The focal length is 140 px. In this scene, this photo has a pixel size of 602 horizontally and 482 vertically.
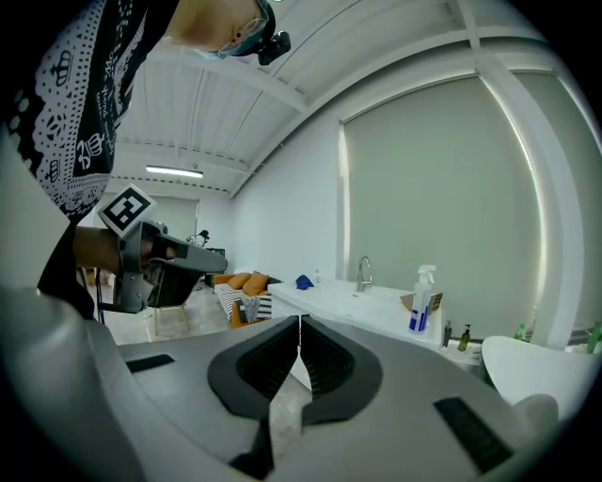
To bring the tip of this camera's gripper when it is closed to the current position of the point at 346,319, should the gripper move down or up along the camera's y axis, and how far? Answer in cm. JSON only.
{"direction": "down", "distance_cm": 24.8}

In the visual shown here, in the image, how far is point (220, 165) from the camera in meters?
2.470

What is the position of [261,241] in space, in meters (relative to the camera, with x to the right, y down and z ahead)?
(-0.659, -0.080, 2.344)

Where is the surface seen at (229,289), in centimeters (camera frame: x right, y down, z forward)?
(-118.0, 72.4, 215.4)

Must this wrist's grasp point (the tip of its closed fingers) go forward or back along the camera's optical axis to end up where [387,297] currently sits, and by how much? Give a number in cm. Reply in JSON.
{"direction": "forward", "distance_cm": 67.1}

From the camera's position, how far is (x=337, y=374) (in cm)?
6.1

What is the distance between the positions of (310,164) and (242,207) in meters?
2.447

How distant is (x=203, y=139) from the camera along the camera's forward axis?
6.097ft

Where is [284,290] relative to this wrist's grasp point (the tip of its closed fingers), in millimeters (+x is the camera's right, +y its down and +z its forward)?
(-110, 269, 887)

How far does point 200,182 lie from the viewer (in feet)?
11.331

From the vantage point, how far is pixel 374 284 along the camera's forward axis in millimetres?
1080

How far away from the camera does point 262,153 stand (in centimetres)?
227.0

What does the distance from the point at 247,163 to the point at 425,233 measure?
3.411 m

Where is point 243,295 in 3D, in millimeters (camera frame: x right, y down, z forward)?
(-850, 725, 1936)

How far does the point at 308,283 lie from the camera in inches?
43.38

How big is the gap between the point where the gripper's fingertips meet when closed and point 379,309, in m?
0.754

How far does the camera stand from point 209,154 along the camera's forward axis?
227.7cm

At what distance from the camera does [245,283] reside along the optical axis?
2.285 meters

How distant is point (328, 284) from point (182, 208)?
4646 mm

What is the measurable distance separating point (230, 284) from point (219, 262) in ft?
8.147

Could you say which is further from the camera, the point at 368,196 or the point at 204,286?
the point at 204,286

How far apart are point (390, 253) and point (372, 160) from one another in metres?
0.866

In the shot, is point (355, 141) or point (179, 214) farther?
point (179, 214)

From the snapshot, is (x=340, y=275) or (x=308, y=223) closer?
(x=340, y=275)

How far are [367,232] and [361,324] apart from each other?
880 millimetres

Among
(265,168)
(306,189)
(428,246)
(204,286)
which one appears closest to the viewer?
(428,246)

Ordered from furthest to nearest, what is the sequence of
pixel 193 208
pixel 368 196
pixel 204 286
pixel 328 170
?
pixel 193 208
pixel 204 286
pixel 328 170
pixel 368 196
